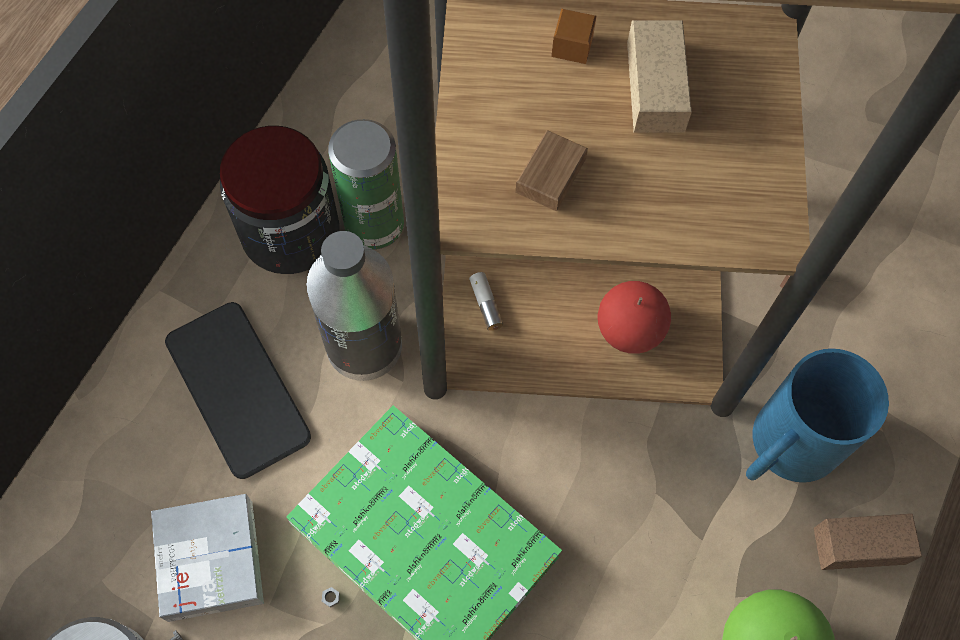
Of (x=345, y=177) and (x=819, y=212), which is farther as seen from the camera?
(x=819, y=212)

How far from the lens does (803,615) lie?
0.805 meters

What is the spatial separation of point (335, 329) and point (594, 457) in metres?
0.241

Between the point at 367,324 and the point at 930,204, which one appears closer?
the point at 367,324

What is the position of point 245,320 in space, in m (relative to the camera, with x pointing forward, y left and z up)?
(0.955, 0.200, 0.000)

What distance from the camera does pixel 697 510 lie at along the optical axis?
0.905 m

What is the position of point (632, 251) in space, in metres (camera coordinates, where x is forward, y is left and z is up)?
(0.701, -0.095, 0.043)

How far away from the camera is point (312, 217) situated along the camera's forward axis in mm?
907

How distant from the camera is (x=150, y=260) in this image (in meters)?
1.116

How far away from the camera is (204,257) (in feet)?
3.238

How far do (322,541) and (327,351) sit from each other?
0.510 ft

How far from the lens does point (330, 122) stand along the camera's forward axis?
41.02 inches

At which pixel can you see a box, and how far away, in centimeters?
[658,76], 72.1 centimeters

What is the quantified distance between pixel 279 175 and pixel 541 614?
1.318 ft

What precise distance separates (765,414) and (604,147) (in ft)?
0.942

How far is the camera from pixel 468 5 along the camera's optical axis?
77.2 centimetres

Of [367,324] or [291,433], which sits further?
[291,433]

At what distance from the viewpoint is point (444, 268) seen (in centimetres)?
98.5
